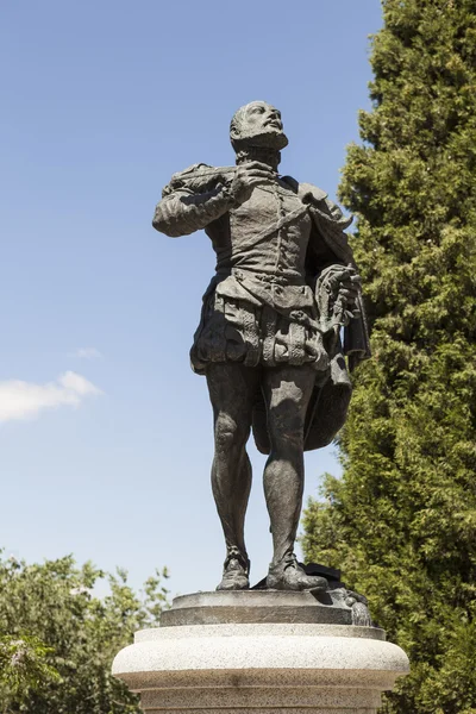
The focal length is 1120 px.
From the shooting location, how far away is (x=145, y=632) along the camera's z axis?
239 inches

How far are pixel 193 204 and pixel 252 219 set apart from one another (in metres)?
0.47

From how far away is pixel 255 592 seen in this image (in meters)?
5.97

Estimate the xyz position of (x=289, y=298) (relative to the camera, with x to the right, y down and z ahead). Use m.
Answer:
(0.30, -0.35, 6.62)

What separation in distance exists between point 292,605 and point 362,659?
19.3 inches

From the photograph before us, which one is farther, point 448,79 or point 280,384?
point 448,79

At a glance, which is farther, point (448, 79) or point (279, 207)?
point (448, 79)

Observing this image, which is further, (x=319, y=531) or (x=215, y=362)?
(x=319, y=531)

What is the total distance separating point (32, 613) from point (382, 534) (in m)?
8.26

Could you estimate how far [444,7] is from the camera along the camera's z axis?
15.4 metres

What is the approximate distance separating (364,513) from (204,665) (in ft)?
28.3

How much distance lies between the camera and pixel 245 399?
6.59 metres

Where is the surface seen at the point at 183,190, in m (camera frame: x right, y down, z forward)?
(-0.33, -1.00, 6.79)

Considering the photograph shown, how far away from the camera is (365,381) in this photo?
47.6ft

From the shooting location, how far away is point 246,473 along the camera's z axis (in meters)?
6.63

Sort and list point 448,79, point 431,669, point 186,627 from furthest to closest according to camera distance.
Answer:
1. point 448,79
2. point 431,669
3. point 186,627

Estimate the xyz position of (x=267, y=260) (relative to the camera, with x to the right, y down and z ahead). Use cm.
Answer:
(17, -58, 667)

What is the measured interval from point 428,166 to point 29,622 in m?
10.6

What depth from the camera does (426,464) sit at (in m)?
13.5

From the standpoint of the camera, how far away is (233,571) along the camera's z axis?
6.37m

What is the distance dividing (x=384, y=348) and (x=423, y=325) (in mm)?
557

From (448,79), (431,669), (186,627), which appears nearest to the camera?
(186,627)

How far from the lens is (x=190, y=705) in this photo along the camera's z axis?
566 cm
